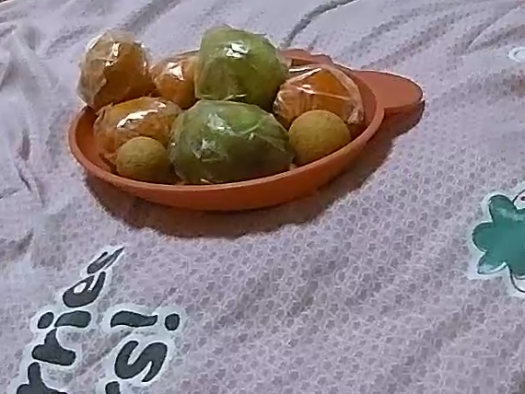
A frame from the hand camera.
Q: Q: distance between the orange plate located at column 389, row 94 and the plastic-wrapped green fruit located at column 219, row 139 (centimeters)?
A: Approximately 9cm.
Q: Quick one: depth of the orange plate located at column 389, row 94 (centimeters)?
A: Approximately 25cm.
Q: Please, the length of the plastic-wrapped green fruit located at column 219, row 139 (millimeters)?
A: Approximately 47mm.
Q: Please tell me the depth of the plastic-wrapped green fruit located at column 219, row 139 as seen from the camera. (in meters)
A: Approximately 0.21m.
